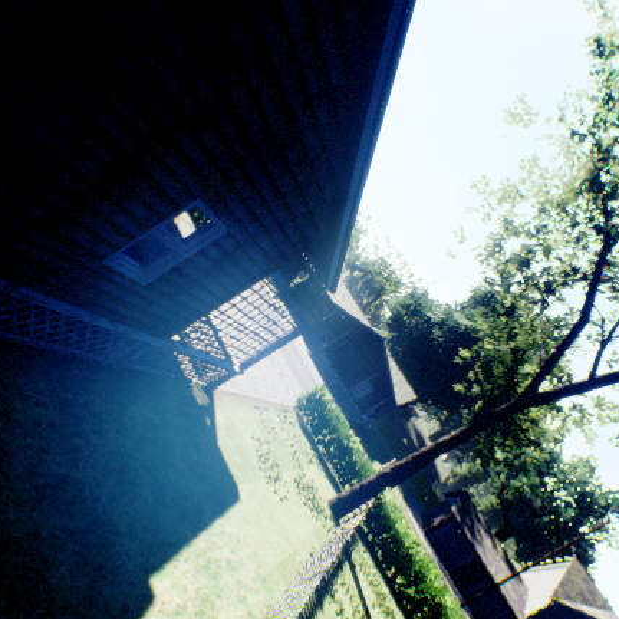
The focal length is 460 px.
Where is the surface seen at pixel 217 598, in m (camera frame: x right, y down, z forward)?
(-1.57, 4.94, 7.73)

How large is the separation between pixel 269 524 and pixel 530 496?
236ft

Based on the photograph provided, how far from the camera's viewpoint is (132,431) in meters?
8.36

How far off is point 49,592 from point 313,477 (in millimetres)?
14047

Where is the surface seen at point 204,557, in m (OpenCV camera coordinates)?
(-1.86, 4.43, 8.08)

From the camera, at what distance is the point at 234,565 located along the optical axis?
8.87m

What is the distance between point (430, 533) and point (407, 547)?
27035mm

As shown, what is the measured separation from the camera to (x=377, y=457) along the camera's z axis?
147 feet

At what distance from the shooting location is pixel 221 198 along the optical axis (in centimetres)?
647

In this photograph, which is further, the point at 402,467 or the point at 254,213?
the point at 402,467

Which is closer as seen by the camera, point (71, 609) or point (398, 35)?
point (398, 35)

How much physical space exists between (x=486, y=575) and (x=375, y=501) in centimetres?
2926

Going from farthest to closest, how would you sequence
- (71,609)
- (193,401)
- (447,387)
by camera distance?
1. (447,387)
2. (193,401)
3. (71,609)

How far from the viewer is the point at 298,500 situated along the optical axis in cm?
1472

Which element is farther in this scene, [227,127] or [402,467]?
[402,467]

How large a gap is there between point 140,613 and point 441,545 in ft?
144

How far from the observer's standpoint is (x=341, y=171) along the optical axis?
7.23 meters

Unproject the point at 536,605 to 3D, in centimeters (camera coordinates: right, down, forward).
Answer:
(2049, 2672, 4064)

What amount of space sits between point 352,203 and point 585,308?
1411 centimetres

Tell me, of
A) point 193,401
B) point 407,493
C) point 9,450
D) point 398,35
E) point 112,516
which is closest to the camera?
point 398,35

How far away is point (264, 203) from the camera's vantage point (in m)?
7.07

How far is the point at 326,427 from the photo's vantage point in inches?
864

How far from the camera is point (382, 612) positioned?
15.9 meters
